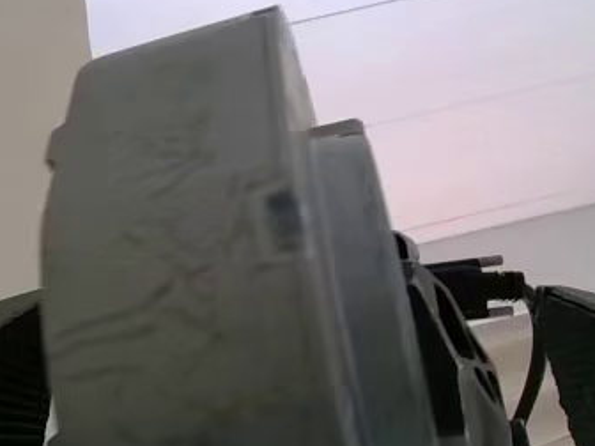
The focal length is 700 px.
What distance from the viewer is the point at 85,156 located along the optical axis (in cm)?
7.8

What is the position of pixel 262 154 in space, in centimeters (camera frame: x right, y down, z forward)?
(-0.4, -0.7, 7.5)

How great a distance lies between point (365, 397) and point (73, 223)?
0.114 feet

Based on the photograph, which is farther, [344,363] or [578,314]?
[578,314]

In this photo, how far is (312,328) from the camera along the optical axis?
0.221 feet

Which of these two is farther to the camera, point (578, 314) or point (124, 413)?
point (578, 314)

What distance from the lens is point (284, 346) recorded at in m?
0.067

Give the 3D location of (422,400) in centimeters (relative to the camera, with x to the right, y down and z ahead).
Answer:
(1.2, 1.7, 7.0)

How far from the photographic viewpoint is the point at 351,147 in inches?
3.52

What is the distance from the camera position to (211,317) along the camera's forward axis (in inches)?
2.68

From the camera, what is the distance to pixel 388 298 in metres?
0.076

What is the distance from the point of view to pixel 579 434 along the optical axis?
9.7 cm

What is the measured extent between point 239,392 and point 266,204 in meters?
0.019

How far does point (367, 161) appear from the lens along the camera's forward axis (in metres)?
0.090

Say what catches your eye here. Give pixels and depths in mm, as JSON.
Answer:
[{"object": "housing", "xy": [185, 351], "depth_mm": 67}]

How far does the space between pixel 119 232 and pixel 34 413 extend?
1.19 inches

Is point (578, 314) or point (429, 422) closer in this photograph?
point (429, 422)

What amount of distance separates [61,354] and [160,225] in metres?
0.017
